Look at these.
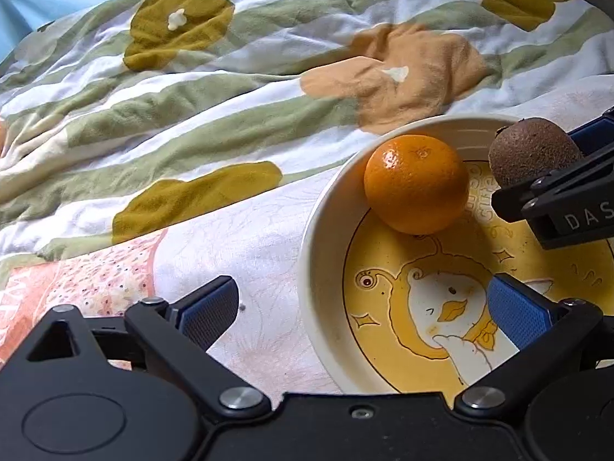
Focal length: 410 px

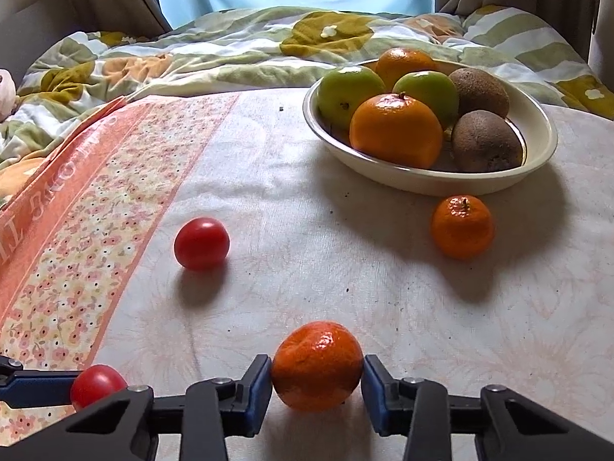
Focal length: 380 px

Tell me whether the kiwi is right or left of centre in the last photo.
Right
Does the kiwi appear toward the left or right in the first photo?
Right
